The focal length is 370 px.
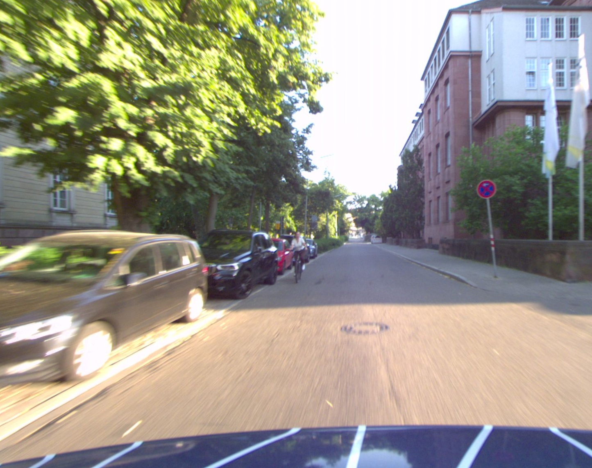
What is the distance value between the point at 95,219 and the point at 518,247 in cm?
2841

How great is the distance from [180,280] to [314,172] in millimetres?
20062

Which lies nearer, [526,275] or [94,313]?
[94,313]

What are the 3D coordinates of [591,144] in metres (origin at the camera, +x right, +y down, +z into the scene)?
(18.30, -5.55, 20.12)

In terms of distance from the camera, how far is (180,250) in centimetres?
727

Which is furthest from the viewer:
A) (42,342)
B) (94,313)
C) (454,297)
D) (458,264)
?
(458,264)

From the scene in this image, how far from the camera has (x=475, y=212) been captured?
18.3 meters

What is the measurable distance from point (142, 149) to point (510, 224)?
64.6 feet

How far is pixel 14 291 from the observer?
198 inches

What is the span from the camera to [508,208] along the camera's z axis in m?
18.8

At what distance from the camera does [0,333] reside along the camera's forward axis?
13.5ft

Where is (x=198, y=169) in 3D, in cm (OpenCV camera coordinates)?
(-283, -199, 1234)

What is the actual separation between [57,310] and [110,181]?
8120 millimetres

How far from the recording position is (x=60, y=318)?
4487mm

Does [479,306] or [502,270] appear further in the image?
[502,270]

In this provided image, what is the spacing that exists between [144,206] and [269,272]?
185 inches

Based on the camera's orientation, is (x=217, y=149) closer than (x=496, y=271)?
Yes

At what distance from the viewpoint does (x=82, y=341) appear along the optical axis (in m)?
4.60

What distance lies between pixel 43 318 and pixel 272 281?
844 cm

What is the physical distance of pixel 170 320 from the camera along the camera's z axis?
6514 millimetres

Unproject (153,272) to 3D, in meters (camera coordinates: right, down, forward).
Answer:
(-2.07, 0.59, 6.18)

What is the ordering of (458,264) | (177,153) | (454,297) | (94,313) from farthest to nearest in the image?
(458,264) → (177,153) → (454,297) → (94,313)

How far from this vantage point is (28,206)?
80.9ft
